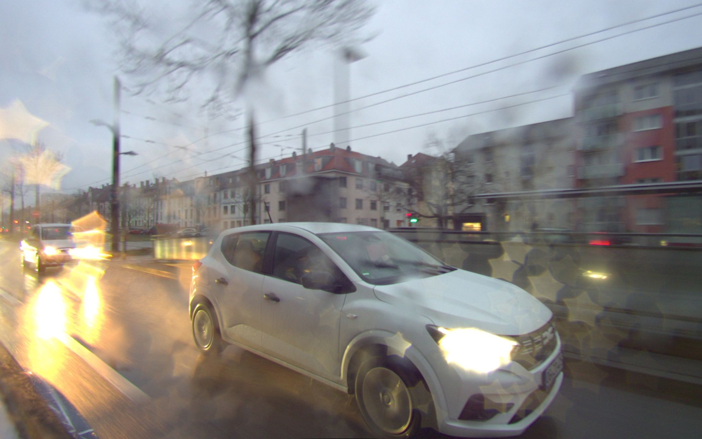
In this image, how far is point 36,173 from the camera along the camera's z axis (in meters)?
36.2

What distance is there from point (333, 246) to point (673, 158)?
124 feet

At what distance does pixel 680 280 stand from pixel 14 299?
10807 millimetres

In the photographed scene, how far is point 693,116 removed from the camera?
29271 millimetres

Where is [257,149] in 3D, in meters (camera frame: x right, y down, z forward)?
(-2.45, -1.88, 10.20)

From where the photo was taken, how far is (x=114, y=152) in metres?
17.4

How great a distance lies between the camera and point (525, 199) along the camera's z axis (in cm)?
1628

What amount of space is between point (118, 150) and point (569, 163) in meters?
41.8

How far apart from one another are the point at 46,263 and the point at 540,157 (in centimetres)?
4454

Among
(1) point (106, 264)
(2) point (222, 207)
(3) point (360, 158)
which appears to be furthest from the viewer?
(2) point (222, 207)

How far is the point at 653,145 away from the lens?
3097cm

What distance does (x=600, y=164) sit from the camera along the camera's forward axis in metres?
34.7

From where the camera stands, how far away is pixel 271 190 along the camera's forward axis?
208ft

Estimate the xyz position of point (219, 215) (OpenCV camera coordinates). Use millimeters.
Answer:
(-26004, -587, 75484)

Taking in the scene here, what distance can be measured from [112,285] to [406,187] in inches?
1028

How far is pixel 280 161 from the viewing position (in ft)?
227

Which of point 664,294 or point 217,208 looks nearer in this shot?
point 664,294

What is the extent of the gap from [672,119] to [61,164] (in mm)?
56424

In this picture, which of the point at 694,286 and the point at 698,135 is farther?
the point at 698,135

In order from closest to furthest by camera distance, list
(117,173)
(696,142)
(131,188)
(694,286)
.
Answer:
(694,286) → (131,188) → (117,173) → (696,142)

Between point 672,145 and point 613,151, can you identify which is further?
point 613,151

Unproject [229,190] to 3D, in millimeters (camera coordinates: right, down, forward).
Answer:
(-23348, -5411, 73188)

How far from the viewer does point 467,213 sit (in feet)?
142
